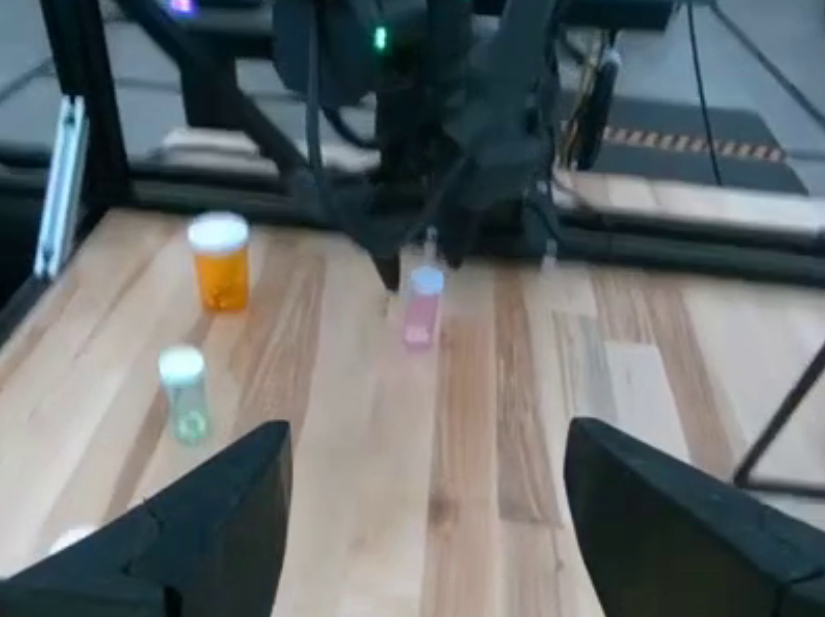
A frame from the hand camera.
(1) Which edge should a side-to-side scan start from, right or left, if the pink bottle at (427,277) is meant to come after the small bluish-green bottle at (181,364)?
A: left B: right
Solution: A: left
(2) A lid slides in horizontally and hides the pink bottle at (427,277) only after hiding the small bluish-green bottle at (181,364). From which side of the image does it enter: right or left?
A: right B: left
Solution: B: left
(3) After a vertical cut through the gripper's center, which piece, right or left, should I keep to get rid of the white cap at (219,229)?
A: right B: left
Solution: A: right
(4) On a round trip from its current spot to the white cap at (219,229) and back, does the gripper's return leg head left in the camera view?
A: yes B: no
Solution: B: no
